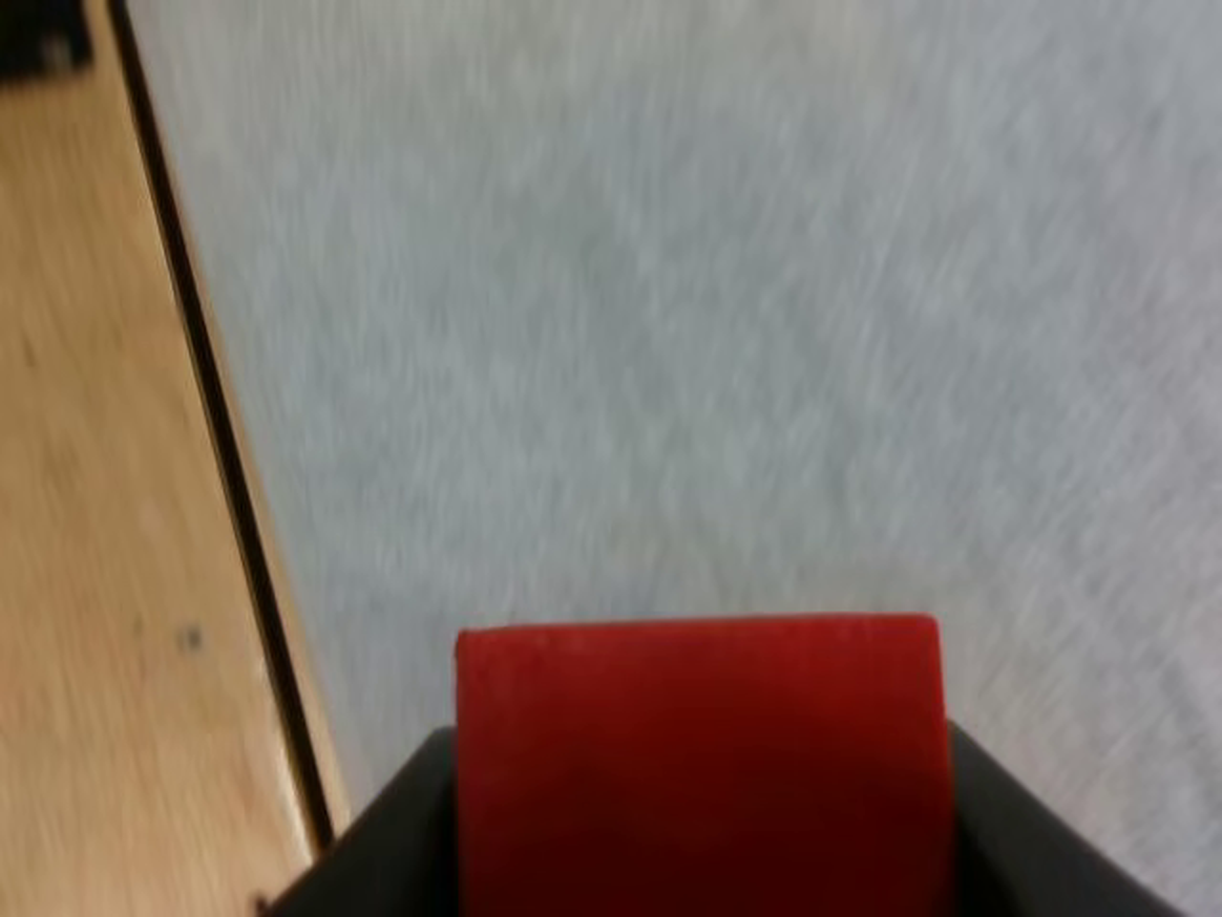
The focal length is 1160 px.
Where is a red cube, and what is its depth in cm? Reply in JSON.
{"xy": [697, 744], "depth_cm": 9.1}
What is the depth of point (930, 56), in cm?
36.6
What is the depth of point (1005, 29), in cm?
37.1
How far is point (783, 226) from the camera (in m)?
0.347
